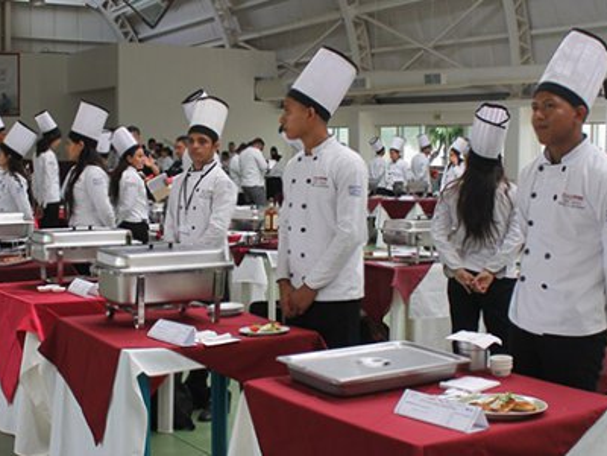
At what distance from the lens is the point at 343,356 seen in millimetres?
2337

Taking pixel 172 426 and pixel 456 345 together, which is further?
pixel 172 426

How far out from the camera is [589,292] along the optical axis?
254cm

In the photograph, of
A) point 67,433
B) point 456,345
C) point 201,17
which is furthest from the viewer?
point 201,17

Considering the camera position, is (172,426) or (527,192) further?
(172,426)

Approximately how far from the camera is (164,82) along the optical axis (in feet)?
59.7

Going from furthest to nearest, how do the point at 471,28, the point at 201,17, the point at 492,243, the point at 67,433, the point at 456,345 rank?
1. the point at 201,17
2. the point at 471,28
3. the point at 492,243
4. the point at 67,433
5. the point at 456,345

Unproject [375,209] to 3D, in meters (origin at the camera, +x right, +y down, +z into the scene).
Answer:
(0.87, -0.23, 12.63)

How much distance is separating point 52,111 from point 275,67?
430cm

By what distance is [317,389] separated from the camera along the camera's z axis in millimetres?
2177

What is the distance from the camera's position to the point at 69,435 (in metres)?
3.21

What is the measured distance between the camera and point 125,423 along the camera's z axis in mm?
2831

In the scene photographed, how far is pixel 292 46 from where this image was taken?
1880 centimetres

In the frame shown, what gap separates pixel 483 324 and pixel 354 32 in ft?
43.5

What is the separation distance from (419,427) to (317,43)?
54.6 feet

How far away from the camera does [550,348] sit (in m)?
2.57

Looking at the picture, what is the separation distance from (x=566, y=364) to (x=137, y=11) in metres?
18.0

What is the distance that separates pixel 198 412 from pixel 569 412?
2.47 meters

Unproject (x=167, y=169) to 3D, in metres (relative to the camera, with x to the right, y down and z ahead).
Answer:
(-1.63, -0.70, 12.46)

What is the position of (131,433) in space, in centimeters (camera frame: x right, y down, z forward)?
(-47, 56, 284)

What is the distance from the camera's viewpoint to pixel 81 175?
5.16 metres

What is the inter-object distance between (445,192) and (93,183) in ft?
6.06

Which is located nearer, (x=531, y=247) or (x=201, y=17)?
(x=531, y=247)
